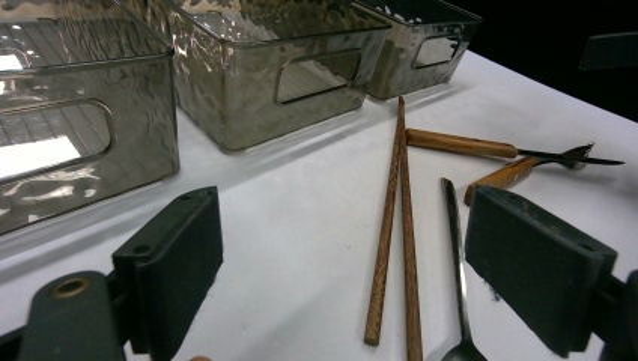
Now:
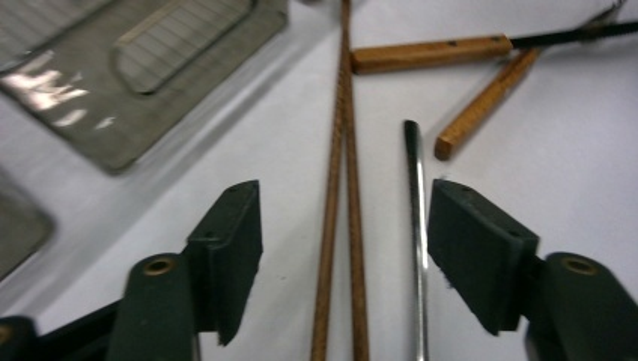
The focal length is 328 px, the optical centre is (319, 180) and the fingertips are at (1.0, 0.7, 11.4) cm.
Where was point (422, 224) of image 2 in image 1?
[461, 243]
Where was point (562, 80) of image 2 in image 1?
[553, 184]
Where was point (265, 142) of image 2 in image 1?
[340, 163]
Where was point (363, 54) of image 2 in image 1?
[414, 131]
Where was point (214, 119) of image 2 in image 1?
[303, 143]
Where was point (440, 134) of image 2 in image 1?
[468, 188]
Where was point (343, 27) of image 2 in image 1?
[399, 118]
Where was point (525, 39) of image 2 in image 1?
[527, 151]
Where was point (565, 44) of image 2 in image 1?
[553, 163]
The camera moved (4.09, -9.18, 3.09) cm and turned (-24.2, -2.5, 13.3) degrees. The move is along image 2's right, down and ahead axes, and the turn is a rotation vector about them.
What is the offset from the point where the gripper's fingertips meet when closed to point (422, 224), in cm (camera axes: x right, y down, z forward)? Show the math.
Same point in image 1: (461, 243)
Lens distortion: small
With the camera's turn undone = (461, 243) rotated by (24.2, 2.5, -13.3) degrees = (478, 65)
Disparity in y = 65 - 224 = -159 px
Pixels from centre = 65 - 180 = -115 px
Depth = (focal length * move down - pixels from centre * move ahead) / disparity = (328 * (-9.18) - (-115) * 3.09) / (-159) = (-3011.04 - (-355.35)) / (-159) = -2655.69 / (-159) = 16.7 cm
Right of the camera = (x - centre x) * depth / focal length = (422 - 319) * 16.7 / 328 = 5.2 cm
Down from the camera = (y - centre y) * depth / focal length = (224 - 180) * 16.7 / 328 = 2.2 cm
Offset = (right, down, depth) - fingertips = (5.2, 2.2, 16.7) - (1.0, 0.7, 11.4) = (4.2, 1.5, 5.3) cm
Would the fingertips close on that exact spot? no
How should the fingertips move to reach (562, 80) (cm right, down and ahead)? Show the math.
Same point in image 1: (553, 184)
Lens distortion: small
With the camera's turn undone = (553, 184) rotated by (24.2, 2.5, -13.3) degrees = (585, -33)
Disparity in y = -33 - 80 = -113 px
Pixels from centre = -33 - 180 = -213 px
Depth = (focal length * move down - pixels from centre * move ahead) / disparity = (328 * (-9.18) - (-213) * 3.09) / (-113) = (-3011.04 - (-658.17)) / (-113) = -2352.87 / (-113) = 20.8 cm
Right of the camera ≈ 15.6 cm
Down from the camera ≈ -6.5 cm
Offset = (right, down, depth) - fingertips = (15.6, -6.5, 20.8) - (1.0, 0.7, 11.4) = (14.6, -7.2, 9.4) cm
Would the fingertips close on that exact spot? no
